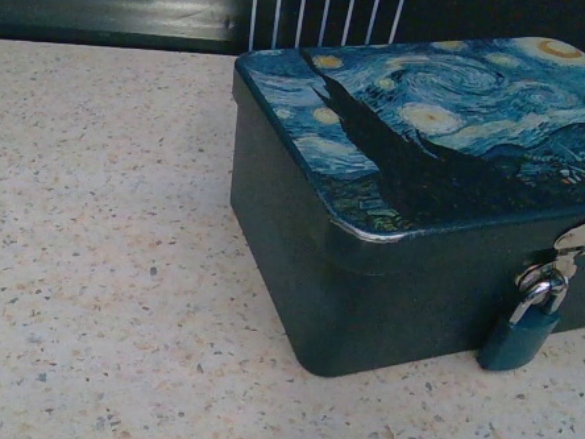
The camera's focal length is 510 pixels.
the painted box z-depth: 16.7 cm
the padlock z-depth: 19.3 cm
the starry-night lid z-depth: 18.3 cm
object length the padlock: 4.6 cm
